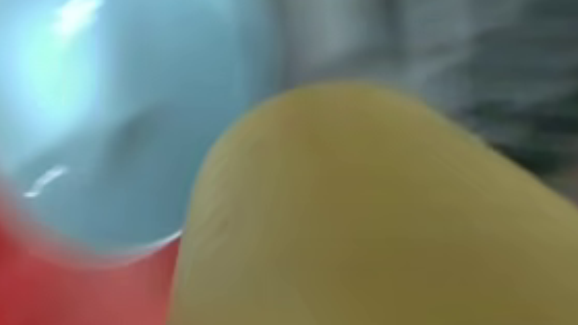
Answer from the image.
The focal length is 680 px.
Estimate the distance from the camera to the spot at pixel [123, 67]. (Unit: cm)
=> 26.3 cm
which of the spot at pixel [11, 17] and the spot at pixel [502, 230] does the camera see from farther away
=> the spot at pixel [11, 17]
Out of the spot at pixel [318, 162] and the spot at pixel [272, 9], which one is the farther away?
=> the spot at pixel [272, 9]
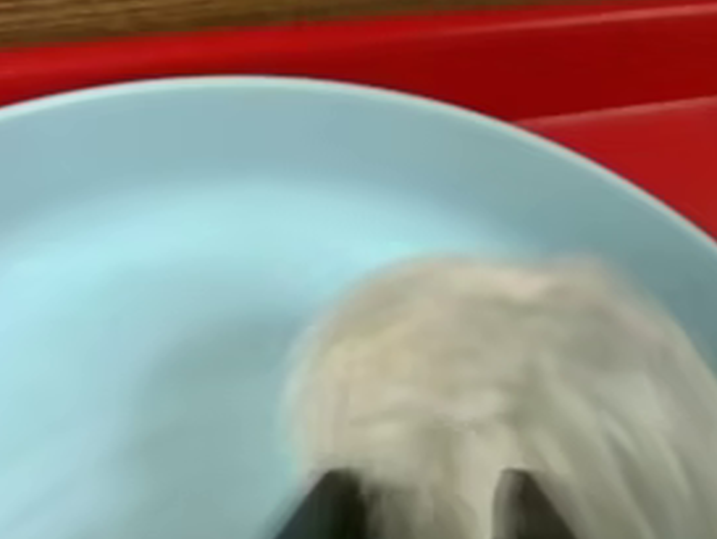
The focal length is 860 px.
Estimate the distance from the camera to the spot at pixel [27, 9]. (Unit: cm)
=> 13.9 cm
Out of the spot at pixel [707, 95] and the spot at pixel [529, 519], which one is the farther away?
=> the spot at pixel [707, 95]
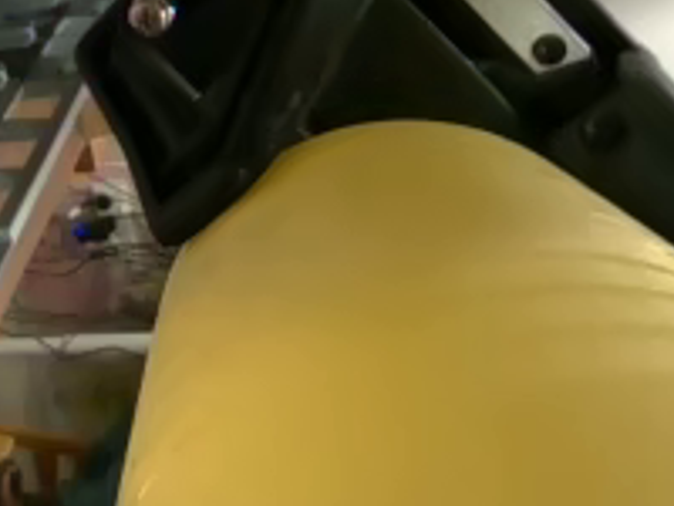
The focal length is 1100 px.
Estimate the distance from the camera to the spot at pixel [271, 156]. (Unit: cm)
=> 13.2 cm
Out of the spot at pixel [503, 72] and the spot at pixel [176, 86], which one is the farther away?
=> the spot at pixel [503, 72]
